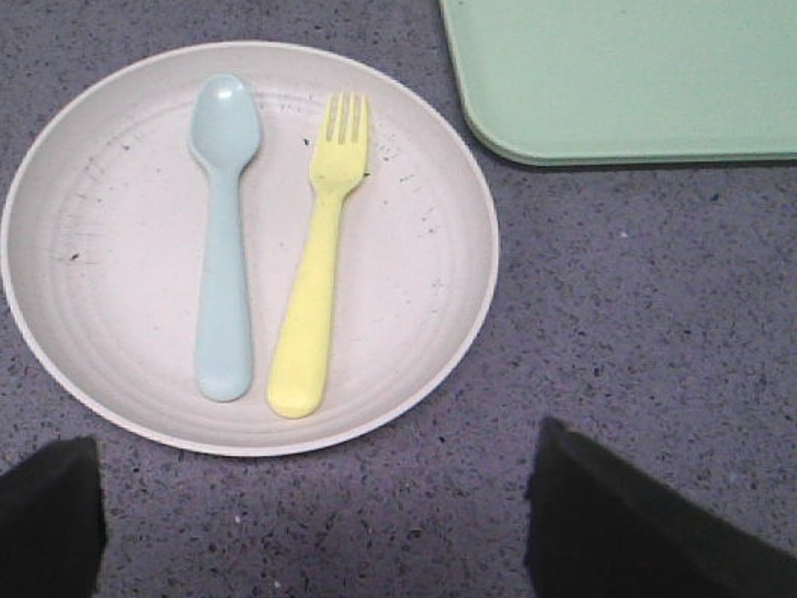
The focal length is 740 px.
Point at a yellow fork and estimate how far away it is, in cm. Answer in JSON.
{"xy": [338, 163], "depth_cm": 34.1}
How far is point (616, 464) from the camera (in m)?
0.098
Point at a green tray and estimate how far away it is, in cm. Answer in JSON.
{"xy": [580, 73], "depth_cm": 38.0}
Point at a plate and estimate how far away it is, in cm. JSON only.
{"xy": [104, 216], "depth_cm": 32.5}
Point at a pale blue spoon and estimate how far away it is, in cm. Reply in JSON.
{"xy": [225, 132], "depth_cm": 34.1}
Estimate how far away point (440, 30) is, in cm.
39.4
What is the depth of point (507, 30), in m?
0.393
